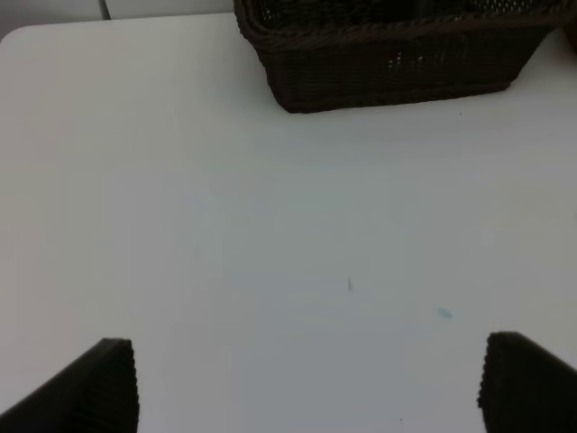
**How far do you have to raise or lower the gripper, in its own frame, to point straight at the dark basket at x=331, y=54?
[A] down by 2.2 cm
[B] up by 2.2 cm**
B

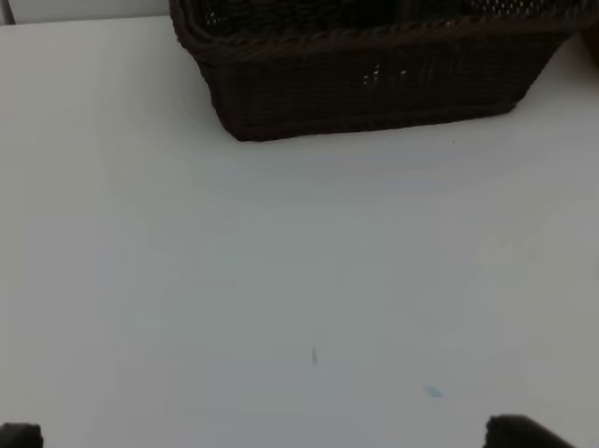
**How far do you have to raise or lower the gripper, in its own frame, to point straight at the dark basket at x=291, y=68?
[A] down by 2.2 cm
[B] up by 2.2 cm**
B

